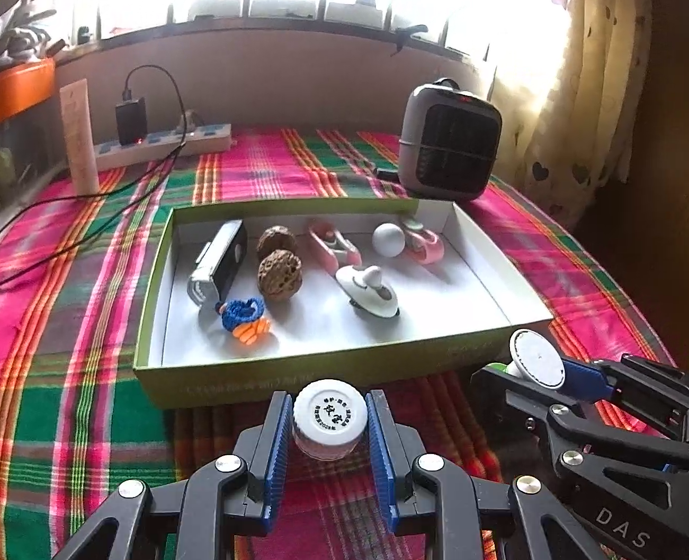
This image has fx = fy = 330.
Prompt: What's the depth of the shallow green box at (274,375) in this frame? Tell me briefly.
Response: Depth: 139 millimetres.

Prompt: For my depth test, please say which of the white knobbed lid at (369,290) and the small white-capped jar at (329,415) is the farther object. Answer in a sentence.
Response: I'd go with the white knobbed lid.

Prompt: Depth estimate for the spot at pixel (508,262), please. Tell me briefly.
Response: About 225 millimetres.

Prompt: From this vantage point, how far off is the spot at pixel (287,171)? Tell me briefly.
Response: 376 millimetres or so.

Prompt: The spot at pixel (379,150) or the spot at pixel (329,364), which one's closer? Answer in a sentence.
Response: The closer one is the spot at pixel (329,364).

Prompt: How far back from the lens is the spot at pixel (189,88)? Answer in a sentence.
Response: It's roughly 471 millimetres from the lens.

